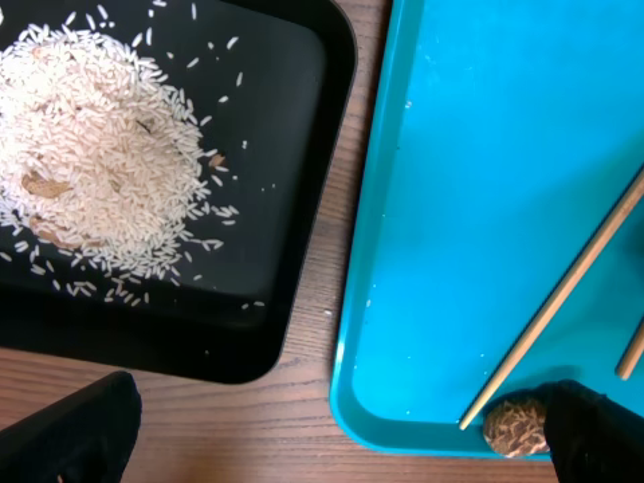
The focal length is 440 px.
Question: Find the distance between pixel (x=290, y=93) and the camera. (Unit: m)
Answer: 0.213 metres

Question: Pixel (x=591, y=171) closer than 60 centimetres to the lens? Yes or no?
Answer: Yes

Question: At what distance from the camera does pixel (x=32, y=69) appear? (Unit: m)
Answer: 0.202 metres

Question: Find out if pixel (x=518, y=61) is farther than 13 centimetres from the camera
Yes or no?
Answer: Yes

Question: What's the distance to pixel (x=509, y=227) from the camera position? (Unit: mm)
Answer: 242 millimetres

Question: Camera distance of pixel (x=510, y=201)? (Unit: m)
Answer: 0.236 metres

